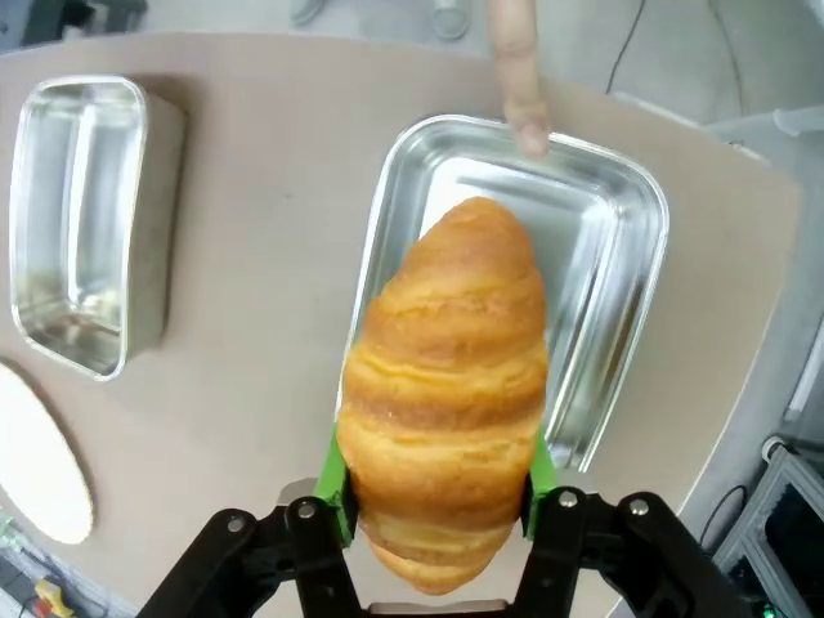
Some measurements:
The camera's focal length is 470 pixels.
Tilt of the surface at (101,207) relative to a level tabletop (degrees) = 1
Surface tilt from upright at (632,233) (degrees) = 8
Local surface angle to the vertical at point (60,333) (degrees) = 8
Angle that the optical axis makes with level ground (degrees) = 73
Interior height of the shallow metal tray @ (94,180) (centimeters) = 5
